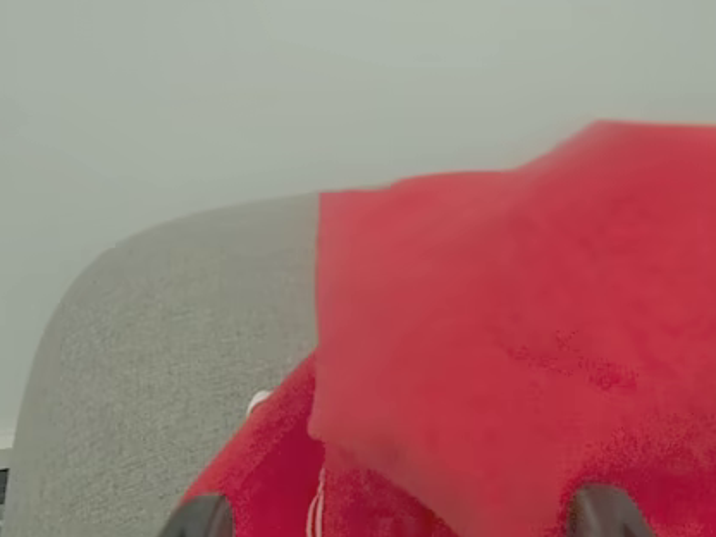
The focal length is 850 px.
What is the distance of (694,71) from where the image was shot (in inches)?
23.74

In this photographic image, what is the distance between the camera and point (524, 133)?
0.61 metres

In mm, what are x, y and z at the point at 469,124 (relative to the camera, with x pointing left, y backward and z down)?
(-76, -608, -96)

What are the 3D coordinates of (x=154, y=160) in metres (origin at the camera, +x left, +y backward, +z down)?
(0.136, -0.592, -0.069)

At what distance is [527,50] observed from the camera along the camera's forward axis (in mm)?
582

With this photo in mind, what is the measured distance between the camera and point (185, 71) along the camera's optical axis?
1.837 feet

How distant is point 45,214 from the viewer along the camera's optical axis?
60.3 cm

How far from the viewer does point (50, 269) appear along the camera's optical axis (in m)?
0.63

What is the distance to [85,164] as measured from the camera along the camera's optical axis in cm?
58.6

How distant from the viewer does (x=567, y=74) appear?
59.6cm

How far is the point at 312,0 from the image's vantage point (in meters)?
0.55
